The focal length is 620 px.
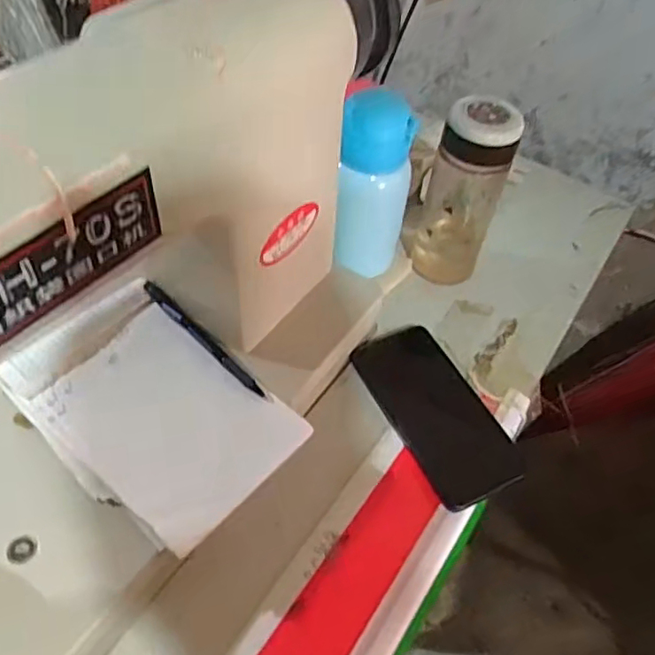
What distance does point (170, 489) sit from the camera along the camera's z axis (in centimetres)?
41.2

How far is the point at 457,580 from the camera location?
1004mm

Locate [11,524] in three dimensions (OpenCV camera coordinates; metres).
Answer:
(-0.202, 0.126, 0.399)

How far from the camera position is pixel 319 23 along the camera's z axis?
0.380 metres

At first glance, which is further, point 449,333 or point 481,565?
point 481,565

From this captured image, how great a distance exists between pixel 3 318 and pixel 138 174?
0.091 m

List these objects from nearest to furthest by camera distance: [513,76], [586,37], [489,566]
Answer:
[586,37]
[513,76]
[489,566]

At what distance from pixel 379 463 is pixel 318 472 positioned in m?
0.051

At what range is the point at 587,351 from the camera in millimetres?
1028

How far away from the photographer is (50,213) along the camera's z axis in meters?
0.272

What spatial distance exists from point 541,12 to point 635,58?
0.126 m

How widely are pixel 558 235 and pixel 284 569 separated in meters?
0.478

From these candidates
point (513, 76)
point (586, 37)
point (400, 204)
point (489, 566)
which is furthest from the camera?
point (489, 566)

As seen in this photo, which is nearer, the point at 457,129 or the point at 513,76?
the point at 457,129

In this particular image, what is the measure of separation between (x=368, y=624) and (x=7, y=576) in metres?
0.233

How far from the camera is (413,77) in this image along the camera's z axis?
904 millimetres

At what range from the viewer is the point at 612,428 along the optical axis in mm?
933

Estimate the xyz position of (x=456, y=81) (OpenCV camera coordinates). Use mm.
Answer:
(181, -346, 877)

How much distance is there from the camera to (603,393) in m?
0.956

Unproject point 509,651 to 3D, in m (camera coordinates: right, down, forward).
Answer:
(0.274, 0.487, 0.937)

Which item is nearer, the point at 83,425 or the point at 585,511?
the point at 83,425

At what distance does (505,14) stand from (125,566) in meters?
0.762

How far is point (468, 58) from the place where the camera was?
0.850 m
